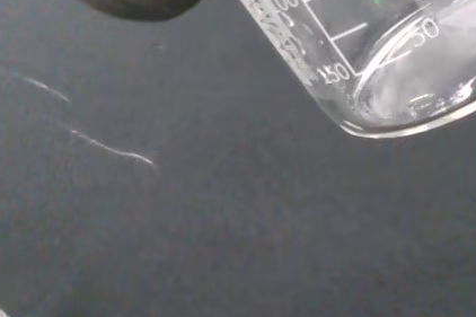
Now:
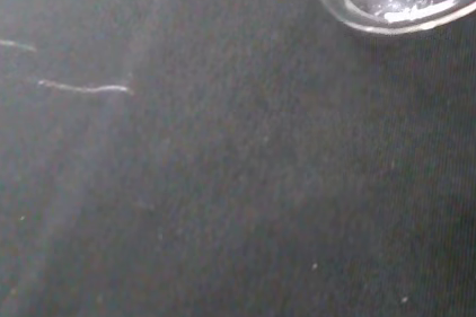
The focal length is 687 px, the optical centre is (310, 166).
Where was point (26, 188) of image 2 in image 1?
[60, 219]
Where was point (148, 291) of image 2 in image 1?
out of view
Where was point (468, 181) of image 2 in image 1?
[379, 296]
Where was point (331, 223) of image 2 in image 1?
[291, 303]
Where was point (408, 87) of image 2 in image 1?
[353, 225]
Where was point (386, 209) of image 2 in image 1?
[327, 302]
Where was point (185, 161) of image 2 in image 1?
[193, 233]
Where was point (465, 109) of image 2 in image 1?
[385, 251]
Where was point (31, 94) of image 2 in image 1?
[64, 139]
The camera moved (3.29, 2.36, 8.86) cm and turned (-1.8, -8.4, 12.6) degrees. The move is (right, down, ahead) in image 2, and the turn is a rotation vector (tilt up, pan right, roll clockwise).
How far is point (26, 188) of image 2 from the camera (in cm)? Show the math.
Same point in image 1: (60, 219)
Lens distortion: small
Corrected for the turn = (60, 219) rotated by (1.8, 8.4, -12.6) degrees = (183, 236)
Disparity in x = 183 - 26 = 157 px
Pixels from centre = 183 - 310 = -127 px
Depth = (focal length × move right - pixels from centre × move ahead) / disparity = (687 × 3.29 - (-127) × 8.86) / 157 = (2260.23 - (-1125.22)) / 157 = 3385.45 / 157 = 21.6 cm
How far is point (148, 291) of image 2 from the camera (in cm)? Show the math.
Same point in image 1: out of view, so can't triangulate
Depth ≈ 16.2 cm
